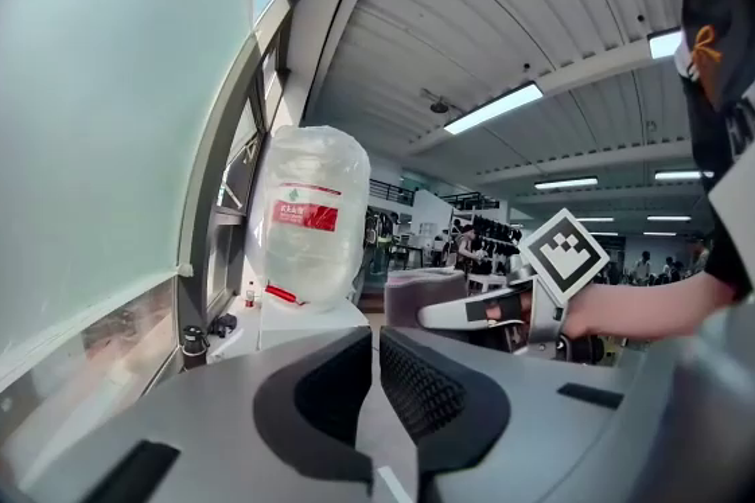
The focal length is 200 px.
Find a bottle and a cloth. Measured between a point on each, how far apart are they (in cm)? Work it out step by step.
Bottle: pixel (306, 215), depth ≈ 45.3 cm
Cloth: pixel (413, 293), depth ≈ 21.3 cm
Offset in the image plane ≈ 22.0 cm
Depth offset = 45.3 - 21.3 = 24.0 cm
Distance = sqrt(offset in the image plane^2 + depth offset^2) = sqrt(22.0^2 + 24.0^2) = 32.6 cm
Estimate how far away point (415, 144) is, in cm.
337.1
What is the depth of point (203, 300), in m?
0.718
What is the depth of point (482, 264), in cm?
372.1
